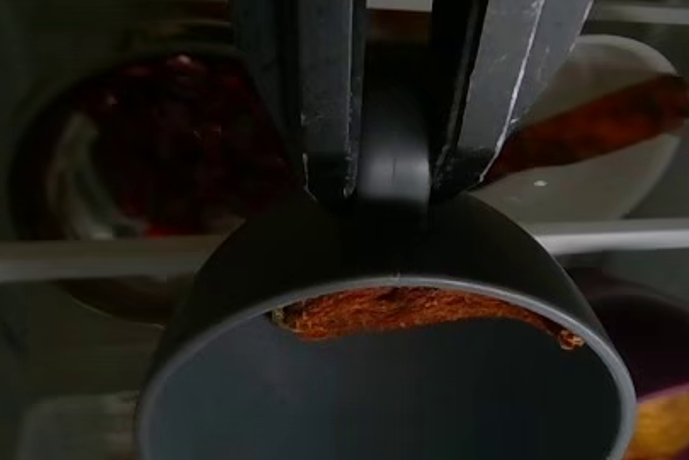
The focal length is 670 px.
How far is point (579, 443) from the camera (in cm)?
14.3
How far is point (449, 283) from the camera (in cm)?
9.1
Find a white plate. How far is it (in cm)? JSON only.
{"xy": [608, 186], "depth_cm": 41.5}
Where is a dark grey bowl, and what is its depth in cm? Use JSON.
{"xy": [422, 442], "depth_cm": 18.5}
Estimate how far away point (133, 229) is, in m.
0.371
